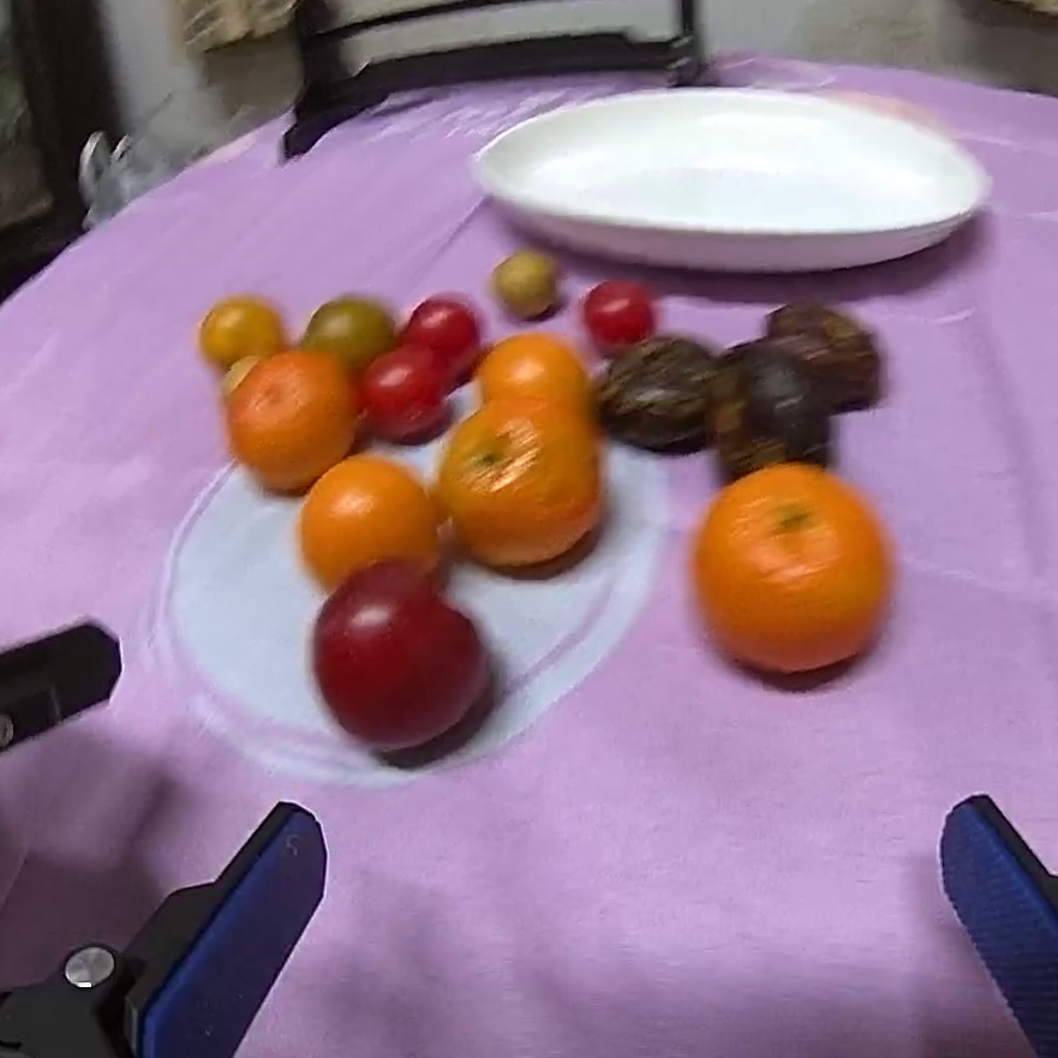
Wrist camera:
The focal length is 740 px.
Operator: whats closer to the camera the purple cloth or the dark red apple near (396, 659)
Robot: the purple cloth
Operator: Depth-wise, which is further back, the orange near (790, 551) or the white oval dish?
Robot: the white oval dish
Operator: Let's figure out how wide the dark red apple near (396, 659) is.
Robot: 3.7cm
Operator: How wide is the orange near (790, 551) where the fingers would close on it?
Robot: 4.2cm
